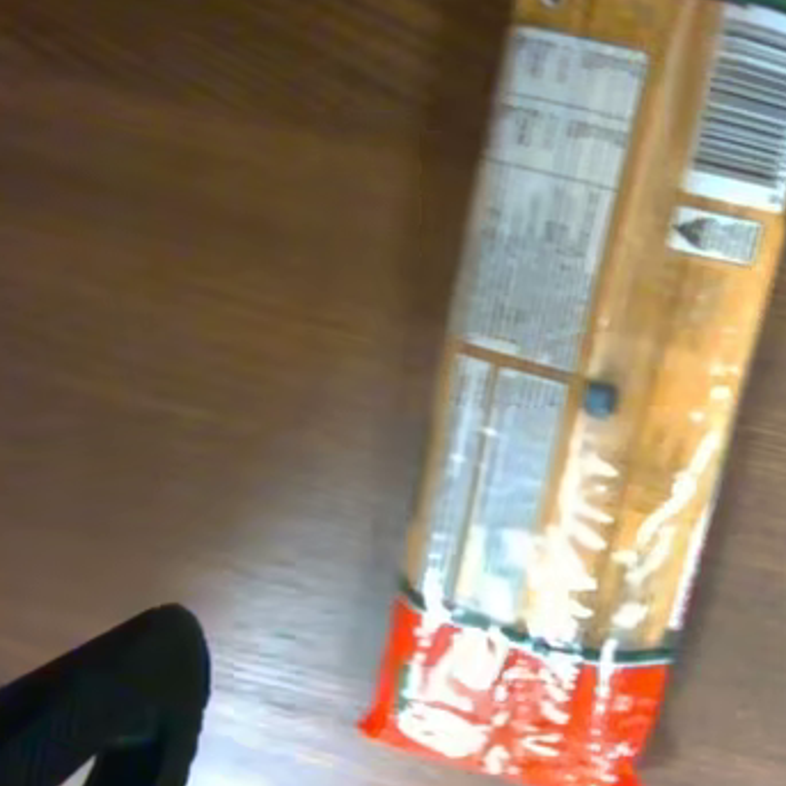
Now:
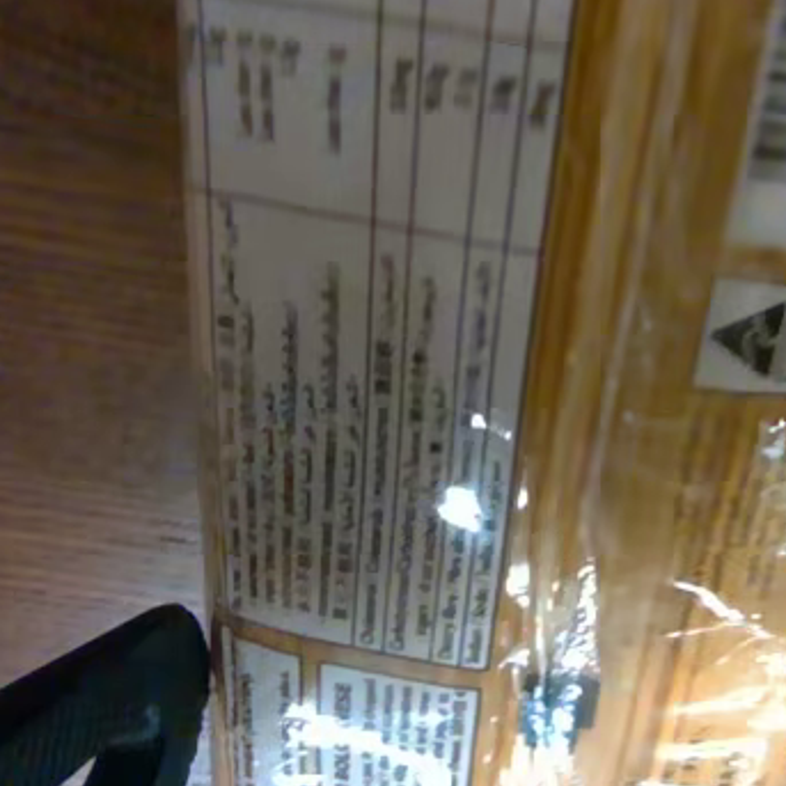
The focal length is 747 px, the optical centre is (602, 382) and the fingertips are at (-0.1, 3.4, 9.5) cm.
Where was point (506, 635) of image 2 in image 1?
[584, 356]
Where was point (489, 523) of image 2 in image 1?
[582, 302]
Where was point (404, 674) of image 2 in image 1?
[537, 373]
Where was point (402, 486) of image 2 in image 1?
[548, 284]
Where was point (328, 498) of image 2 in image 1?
[517, 288]
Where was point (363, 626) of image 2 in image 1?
[522, 347]
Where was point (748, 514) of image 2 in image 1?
[689, 310]
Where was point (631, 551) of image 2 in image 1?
[641, 319]
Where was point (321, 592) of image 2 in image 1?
[506, 330]
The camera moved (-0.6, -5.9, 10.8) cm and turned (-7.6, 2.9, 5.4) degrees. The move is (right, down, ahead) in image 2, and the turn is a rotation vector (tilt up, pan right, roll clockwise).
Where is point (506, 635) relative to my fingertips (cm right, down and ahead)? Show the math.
Match in image 1: (584, 356)
Lens distortion: small
Corrected for the turn = (584, 356) rotated by (7.6, -2.9, -5.4) degrees = (538, 259)
Parallax in y = 259 - 635 = -376 px
Pixels from centre = 259 - 382 = -123 px
Depth = (focal length * move down - pixels from centre * move ahead) / parallax = (747 * (-5.9) - (-123) * 10.8) / (-376) = (-4407.3 - (-1328.4)) / (-376) = -3078.9 / (-376) = 8.2 cm
Right of the camera = (x - centre x) * depth / focal length = (506 - 602) * 8.2 / 747 = -1.1 cm
Down from the camera = (y - centre y) * depth / focal length = (635 - 382) * 8.2 / 747 = 2.8 cm
Offset = (right, down, depth) - fingertips = (-1.1, 2.8, 8.2) - (-0.1, 3.4, 9.5) = (-1.0, -0.6, -1.3) cm
Is that point where the fingertips would close? maybe
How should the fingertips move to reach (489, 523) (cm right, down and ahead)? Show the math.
Match in image 1: (582, 302)
Lens distortion: small
Corrected for the turn = (582, 302) rotated by (7.6, -2.9, -5.4) degrees = (531, 204)
Parallax in y = 204 - 523 = -319 px
Pixels from centre = 204 - 382 = -178 px
Depth = (focal length * move down - pixels from centre * move ahead) / parallax = (747 * (-5.9) - (-178) * 10.8) / (-319) = (-4407.3 - (-1922.4)) / (-319) = -2484.9 / (-319) = 7.8 cm
Right of the camera = (x - centre x) * depth / focal length = (489 - 602) * 7.8 / 747 = -1.2 cm
Down from the camera = (y - centre y) * depth / focal length = (523 - 382) * 7.8 / 747 = 1.5 cm
Offset = (right, down, depth) - fingertips = (-1.2, 1.5, 7.8) - (-0.1, 3.4, 9.5) = (-1.1, -1.9, -1.7) cm
Is that point where the fingertips would close? no
